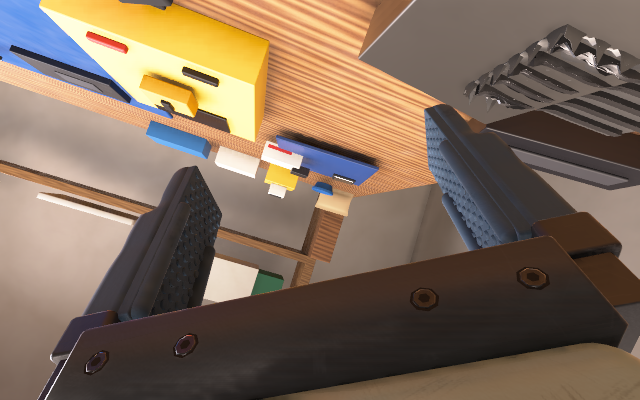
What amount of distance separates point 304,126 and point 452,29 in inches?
18.70

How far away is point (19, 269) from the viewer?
2.160 m

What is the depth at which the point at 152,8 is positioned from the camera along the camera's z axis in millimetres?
368

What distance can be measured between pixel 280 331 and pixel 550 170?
449 millimetres

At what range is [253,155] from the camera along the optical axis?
119.0cm

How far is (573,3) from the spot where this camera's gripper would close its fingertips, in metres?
0.144

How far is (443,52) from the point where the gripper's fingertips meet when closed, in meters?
0.144

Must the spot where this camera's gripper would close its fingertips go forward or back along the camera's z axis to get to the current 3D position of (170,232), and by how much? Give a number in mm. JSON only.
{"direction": "back", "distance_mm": 38}

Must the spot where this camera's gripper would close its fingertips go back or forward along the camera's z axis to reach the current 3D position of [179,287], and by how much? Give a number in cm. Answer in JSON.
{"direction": "back", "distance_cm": 3.9}

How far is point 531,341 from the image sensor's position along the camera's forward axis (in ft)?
0.166

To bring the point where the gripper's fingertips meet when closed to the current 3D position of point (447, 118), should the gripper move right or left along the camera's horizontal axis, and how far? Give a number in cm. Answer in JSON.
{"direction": "right", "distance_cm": 4.8}

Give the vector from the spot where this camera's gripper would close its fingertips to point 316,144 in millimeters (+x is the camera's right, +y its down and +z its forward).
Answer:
(-5, -107, 627)

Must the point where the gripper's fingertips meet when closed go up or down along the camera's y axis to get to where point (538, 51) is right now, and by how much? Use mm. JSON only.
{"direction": "up", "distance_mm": 70}

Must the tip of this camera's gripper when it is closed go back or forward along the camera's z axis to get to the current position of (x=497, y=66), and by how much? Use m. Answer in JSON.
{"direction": "forward", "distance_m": 0.076}

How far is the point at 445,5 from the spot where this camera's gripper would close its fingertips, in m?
0.123

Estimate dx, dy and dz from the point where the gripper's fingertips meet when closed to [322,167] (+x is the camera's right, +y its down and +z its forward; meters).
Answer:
(0.008, -0.065, 0.726)

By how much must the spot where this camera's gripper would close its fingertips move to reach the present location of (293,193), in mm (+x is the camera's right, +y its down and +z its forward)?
(-182, -30, 2322)

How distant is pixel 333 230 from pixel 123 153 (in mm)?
1654

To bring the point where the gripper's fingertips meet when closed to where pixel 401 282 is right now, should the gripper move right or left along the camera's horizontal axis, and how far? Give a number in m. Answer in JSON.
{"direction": "right", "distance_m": 0.017}

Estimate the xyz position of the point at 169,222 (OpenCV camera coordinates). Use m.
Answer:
(-0.050, 0.007, 0.118)
